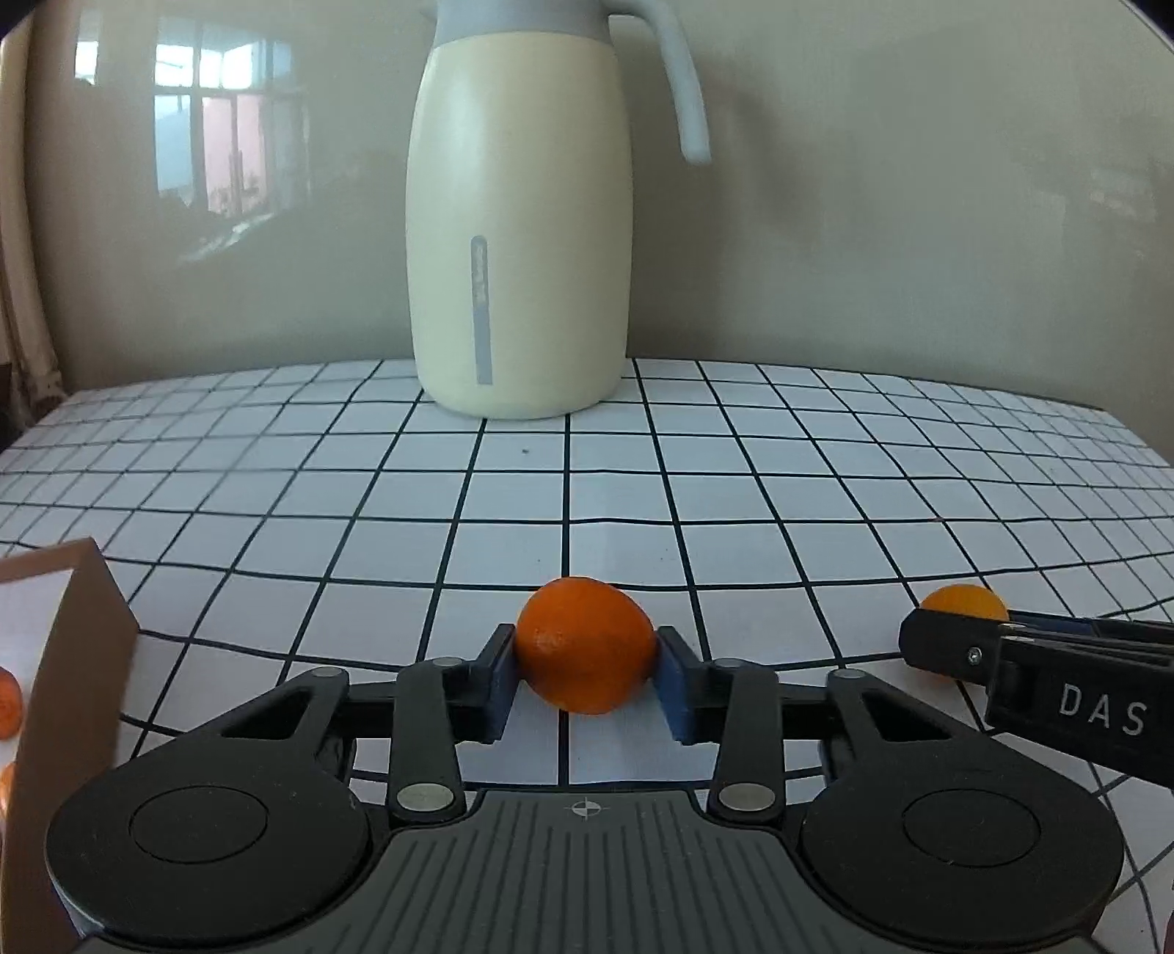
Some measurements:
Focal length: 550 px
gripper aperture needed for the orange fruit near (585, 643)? About 1.4 inches.
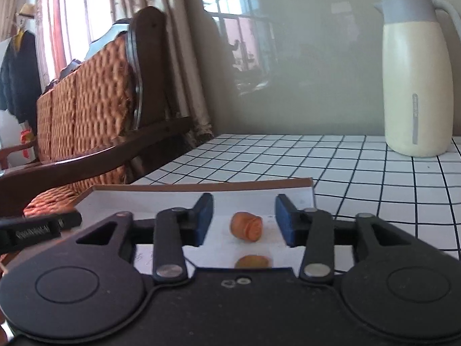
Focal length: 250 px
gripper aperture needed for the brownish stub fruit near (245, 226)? About 1.3 inches.
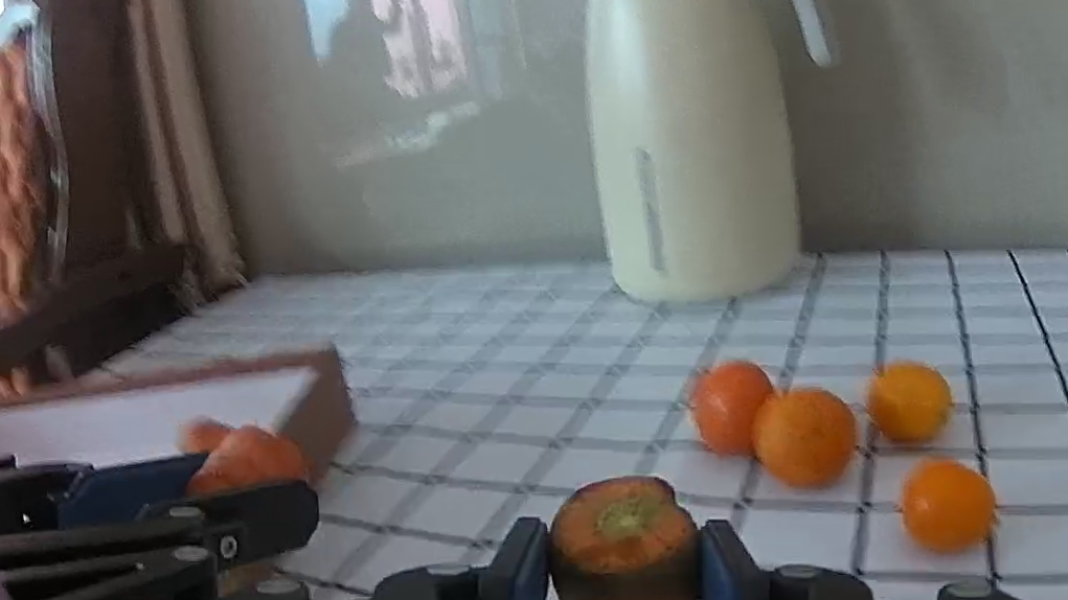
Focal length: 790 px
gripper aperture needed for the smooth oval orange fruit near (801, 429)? About 1.6 inches.
